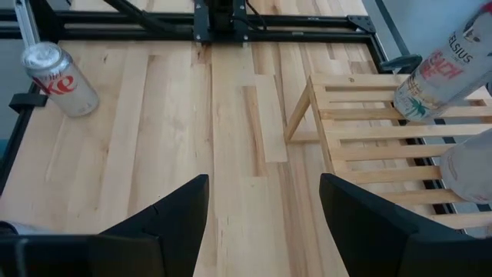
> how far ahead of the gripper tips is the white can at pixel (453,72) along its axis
15.2 centimetres
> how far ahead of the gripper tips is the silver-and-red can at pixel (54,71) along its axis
28.7 centimetres
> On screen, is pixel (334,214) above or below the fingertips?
below
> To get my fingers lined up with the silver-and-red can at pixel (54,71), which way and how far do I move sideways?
left: 29.6 centimetres
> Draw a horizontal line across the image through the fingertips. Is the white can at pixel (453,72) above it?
yes
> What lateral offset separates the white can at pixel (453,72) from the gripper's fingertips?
right: 19.3 centimetres
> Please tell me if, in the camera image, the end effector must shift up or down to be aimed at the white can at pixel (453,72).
up
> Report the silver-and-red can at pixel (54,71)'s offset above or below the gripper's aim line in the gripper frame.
up: 2.1 centimetres
